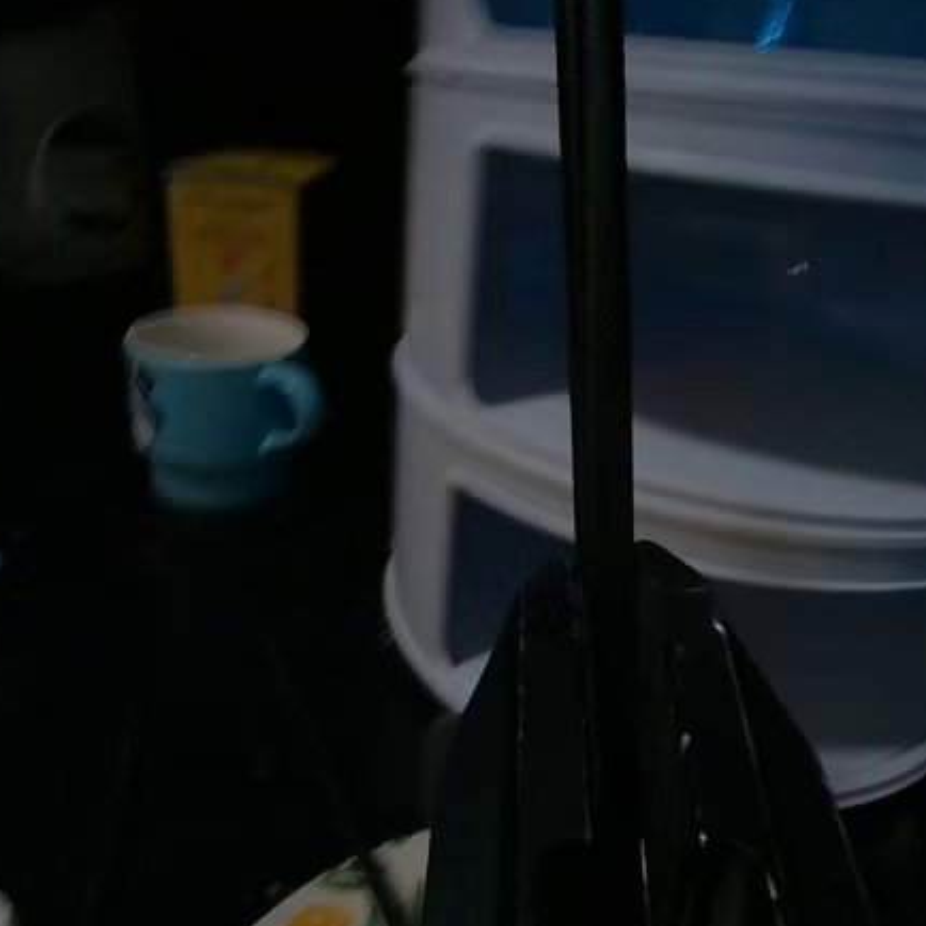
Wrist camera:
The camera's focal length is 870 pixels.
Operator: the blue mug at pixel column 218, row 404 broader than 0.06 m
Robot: Yes
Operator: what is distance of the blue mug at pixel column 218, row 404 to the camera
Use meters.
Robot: It's about 0.402 m away.
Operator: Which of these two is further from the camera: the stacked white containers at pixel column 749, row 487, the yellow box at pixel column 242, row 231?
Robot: It's the yellow box.
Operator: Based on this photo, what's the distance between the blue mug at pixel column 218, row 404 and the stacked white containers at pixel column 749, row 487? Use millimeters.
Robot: My estimate is 256 mm.
